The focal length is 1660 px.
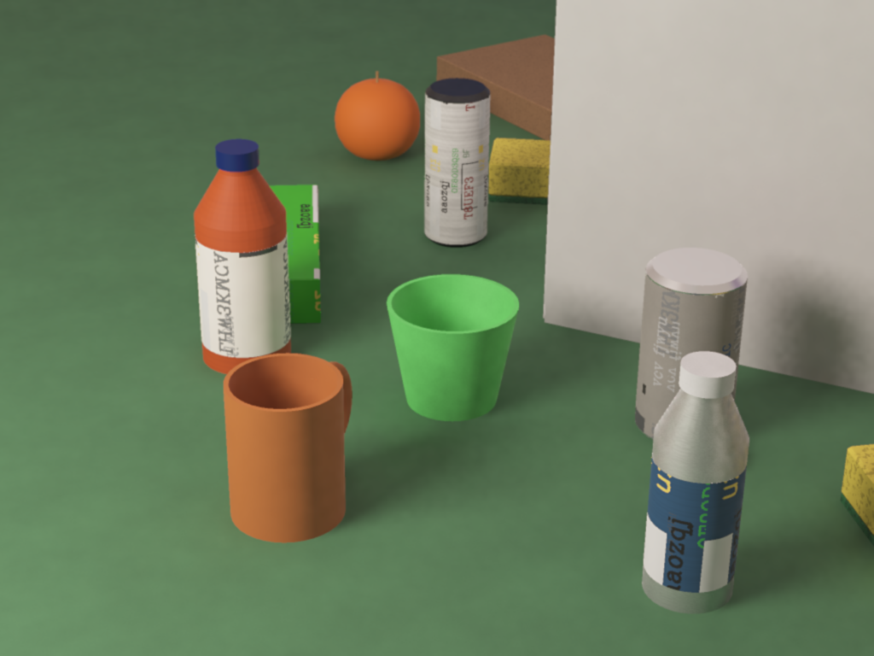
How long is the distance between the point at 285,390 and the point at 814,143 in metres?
0.396

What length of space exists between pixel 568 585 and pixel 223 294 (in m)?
0.347

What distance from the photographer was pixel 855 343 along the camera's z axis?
3.861 feet

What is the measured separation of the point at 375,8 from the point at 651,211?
89.6cm

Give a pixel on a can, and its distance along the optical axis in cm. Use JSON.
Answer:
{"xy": [457, 161], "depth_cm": 136.1}

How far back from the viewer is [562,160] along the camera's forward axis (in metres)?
1.216

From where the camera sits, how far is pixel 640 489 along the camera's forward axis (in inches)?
42.22

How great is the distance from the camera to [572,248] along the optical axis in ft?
4.080

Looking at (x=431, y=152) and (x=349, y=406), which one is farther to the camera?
(x=431, y=152)

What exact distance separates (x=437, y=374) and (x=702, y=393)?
26.3 centimetres

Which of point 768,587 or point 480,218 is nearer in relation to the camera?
point 768,587

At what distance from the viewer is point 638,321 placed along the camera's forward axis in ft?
4.086

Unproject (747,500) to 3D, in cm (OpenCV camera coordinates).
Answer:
(19.8, 11.0, 106.3)

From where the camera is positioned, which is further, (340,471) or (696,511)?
(340,471)

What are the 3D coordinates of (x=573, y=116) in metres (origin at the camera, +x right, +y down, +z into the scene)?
(0.098, -0.152, 1.198)

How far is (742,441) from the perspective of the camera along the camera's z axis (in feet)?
3.016

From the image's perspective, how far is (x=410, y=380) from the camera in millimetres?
1143

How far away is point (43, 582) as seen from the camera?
978mm
